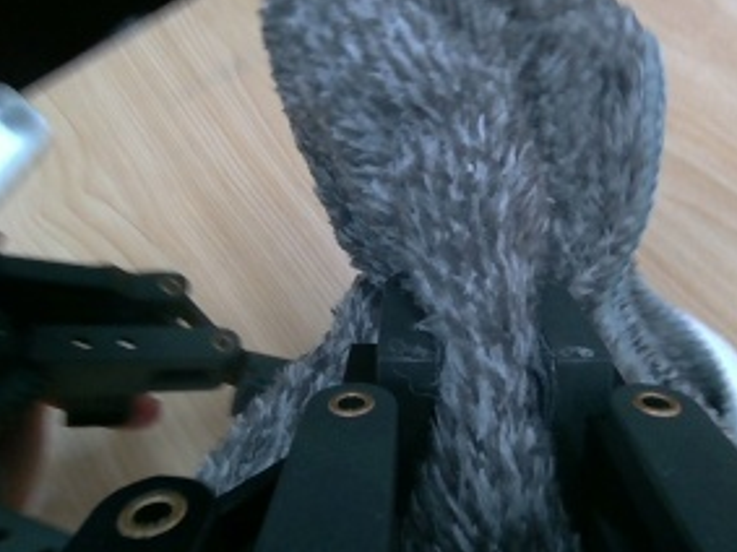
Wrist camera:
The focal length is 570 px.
Tell me the distance from the viewpoint to point <55, 274>.

15.0 centimeters.

Tell me the distance from the viewpoint to point <475, 167>.

8.5 centimeters.

Tell me the distance from the viewpoint to point <108, 355>.

14.8 centimeters.

Tell me the distance from the viewpoint to point <149, 170>.

31.2 centimeters.

Tell me the distance from the viewpoint to point <157, 66>.

34.7 centimeters.

Tell me the distance from the viewpoint to point <363, 152>.

9.2 centimeters.

